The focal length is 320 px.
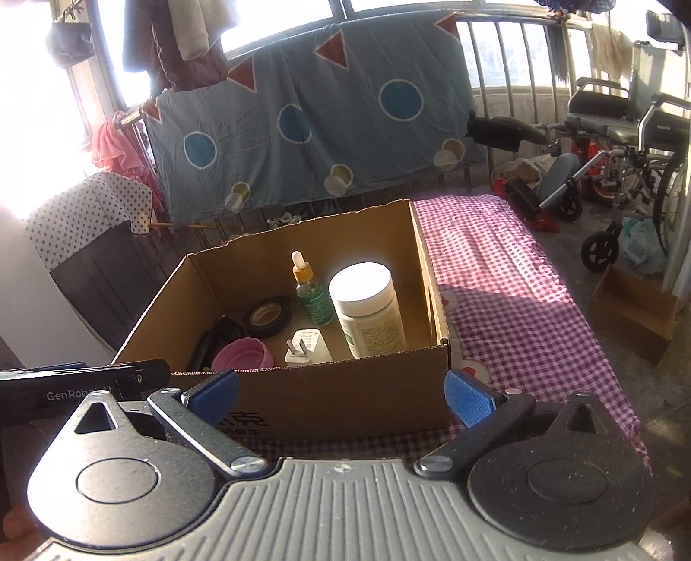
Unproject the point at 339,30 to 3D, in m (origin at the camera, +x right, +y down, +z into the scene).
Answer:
(-0.018, -1.145, 1.058)

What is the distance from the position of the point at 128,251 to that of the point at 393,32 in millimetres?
1456

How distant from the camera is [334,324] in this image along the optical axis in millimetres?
368

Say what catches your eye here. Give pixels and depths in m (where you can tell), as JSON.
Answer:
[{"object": "white plug", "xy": [307, 348], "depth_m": 0.286}, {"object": "wheelchair", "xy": [622, 141]}, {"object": "green dropper bottle", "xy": [312, 297], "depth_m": 0.345}, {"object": "black tape roll", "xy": [267, 315], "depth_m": 0.406}, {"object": "white bottle", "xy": [369, 310], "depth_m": 0.234}, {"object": "open cardboard box", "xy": [345, 397], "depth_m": 0.208}]

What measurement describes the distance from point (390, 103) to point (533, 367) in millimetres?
1364

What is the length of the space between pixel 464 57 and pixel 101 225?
5.489ft

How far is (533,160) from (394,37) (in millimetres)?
826

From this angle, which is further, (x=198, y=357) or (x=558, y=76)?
(x=558, y=76)

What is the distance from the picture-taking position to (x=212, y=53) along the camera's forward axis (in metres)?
0.923

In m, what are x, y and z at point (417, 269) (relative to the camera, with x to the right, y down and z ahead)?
(0.086, -0.029, 0.369)

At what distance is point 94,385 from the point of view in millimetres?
129

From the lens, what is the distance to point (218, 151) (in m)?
1.428

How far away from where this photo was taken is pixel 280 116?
1319 millimetres

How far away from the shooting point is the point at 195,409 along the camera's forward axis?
3.31 inches

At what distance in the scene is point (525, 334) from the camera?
0.934 ft

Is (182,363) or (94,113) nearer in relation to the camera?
(182,363)

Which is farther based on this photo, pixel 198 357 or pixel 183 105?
pixel 183 105

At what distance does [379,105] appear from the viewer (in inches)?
49.95
